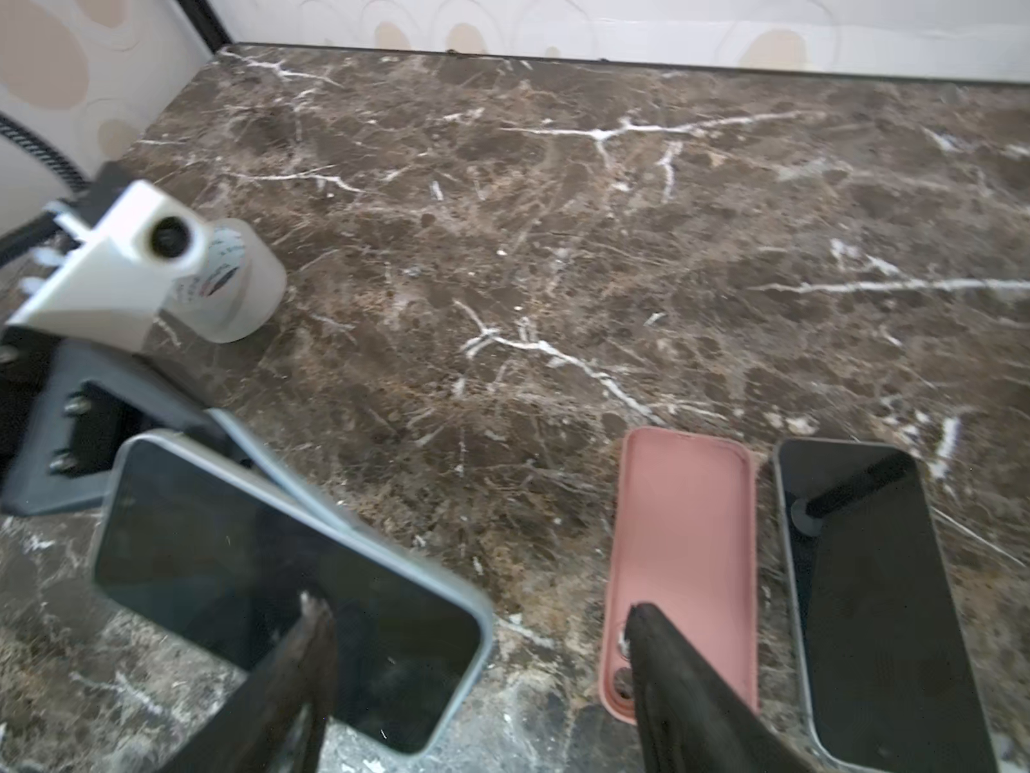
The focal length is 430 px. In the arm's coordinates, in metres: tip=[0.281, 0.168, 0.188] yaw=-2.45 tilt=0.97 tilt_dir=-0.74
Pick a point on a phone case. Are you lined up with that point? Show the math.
Phone case: at (685, 500)
Going straight down, the gripper lands at: (546, 633)
Error right in the image ≈ 0.088 m
Error up in the image ≈ 0.066 m
Image right, in the arm's axes = (cos(yaw), sin(yaw)) = (cos(-2.45), sin(-2.45)) = (-0.770, -0.638)
Image up, in the arm's axes = (-sin(yaw), cos(yaw)) = (0.638, -0.770)
Move = error right * image right + error up * image up = 0.088 * (-0.770, -0.638) + 0.066 * (0.638, -0.770) = (-0.026, -0.107) m
New position = tip + move = (0.281, 0.168) + (-0.026, -0.107) = (0.255, 0.061) m
Length of the move = sqrt((-0.026)^2 + (-0.107)^2) = 0.110 m
Lined up (within 0.02 m)? 0.110 >= 0.02, so no
